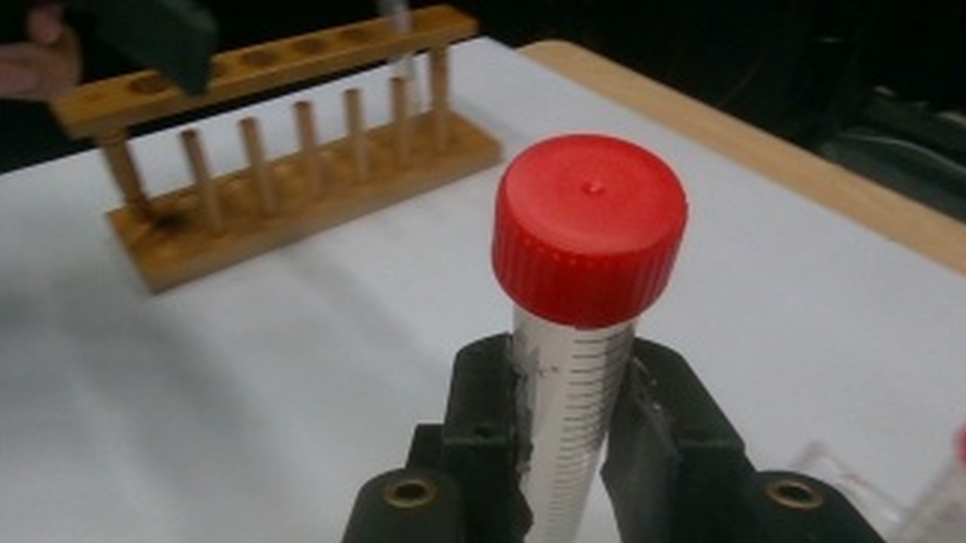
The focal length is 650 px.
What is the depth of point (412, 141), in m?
0.428
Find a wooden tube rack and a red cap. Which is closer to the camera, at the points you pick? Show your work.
Wooden tube rack: pixel (192, 231), depth ≈ 35.9 cm
Red cap: pixel (591, 195), depth ≈ 6.1 cm
Compare the depths: 6.1 < 35.9
Closer to the camera: red cap
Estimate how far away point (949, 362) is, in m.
0.333
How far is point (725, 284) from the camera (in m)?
0.369
